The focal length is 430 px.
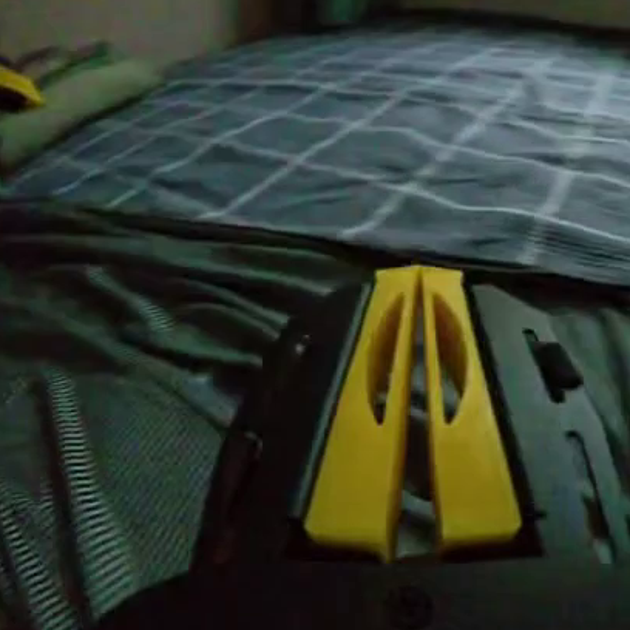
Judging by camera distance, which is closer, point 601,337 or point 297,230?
point 601,337

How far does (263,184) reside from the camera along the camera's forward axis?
0.86 meters

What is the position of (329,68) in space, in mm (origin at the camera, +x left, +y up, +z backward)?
(-16, 906, -1466)

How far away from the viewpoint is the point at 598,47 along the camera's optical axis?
1509 mm

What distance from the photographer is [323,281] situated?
0.59m

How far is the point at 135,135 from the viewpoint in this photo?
1.25m

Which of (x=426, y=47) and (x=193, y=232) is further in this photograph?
(x=426, y=47)

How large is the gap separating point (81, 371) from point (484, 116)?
3.464 feet

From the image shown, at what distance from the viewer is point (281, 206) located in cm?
78.9

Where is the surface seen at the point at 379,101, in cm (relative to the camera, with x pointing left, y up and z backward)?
(-16.2, 61.2, -114.6)

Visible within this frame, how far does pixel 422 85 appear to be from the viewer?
121.5 cm

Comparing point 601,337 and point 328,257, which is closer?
point 601,337

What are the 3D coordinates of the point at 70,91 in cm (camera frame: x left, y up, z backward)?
(93.9, 76.1, -136.8)

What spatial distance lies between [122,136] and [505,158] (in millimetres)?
1131

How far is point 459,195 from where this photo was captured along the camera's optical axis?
74.2 centimetres

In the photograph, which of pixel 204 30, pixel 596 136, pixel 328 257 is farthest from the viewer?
pixel 204 30

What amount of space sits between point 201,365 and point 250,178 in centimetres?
48.2

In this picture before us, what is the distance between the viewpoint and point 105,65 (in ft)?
4.87

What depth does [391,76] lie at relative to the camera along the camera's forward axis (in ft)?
4.30

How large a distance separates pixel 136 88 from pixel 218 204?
113.1 cm

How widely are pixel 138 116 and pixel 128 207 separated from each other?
0.72 m

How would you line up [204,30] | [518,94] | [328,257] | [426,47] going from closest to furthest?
[328,257] < [518,94] < [426,47] < [204,30]

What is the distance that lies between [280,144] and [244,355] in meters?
0.64
